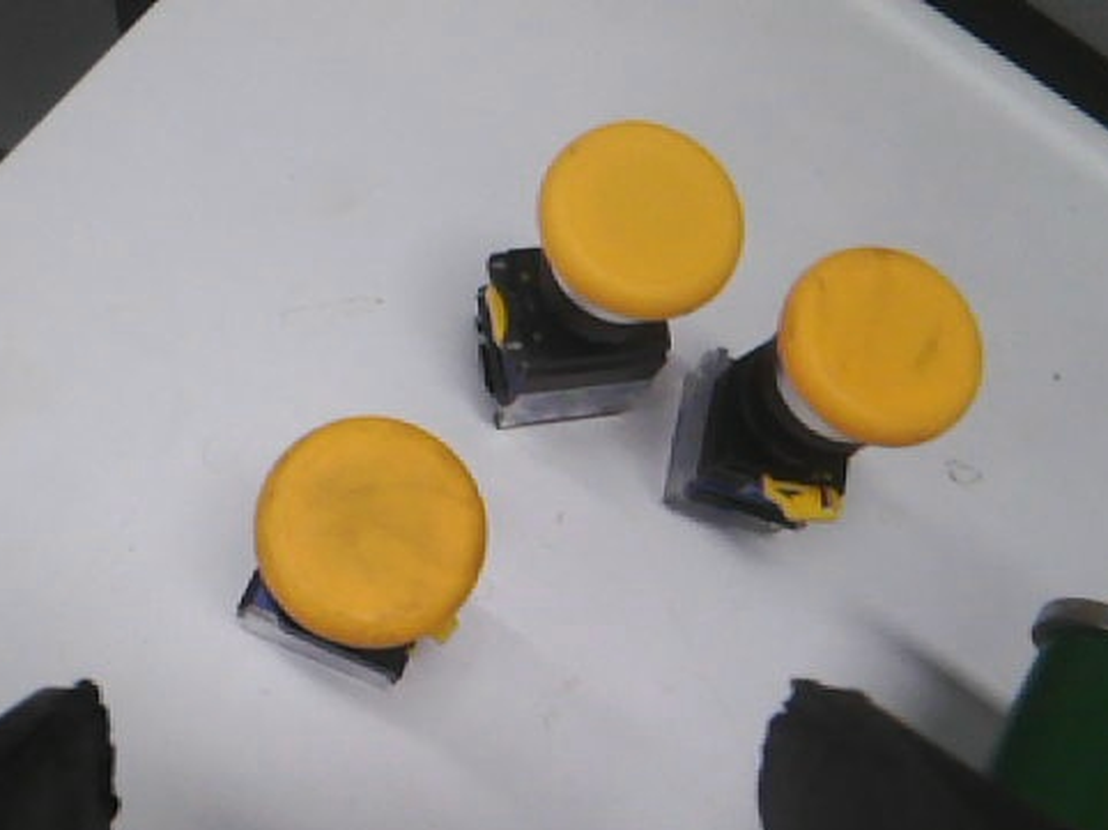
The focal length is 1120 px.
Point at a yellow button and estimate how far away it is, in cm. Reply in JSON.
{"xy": [373, 518], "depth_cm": 18.3}
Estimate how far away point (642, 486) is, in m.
0.271
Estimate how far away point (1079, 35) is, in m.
0.318
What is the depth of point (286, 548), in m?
0.180
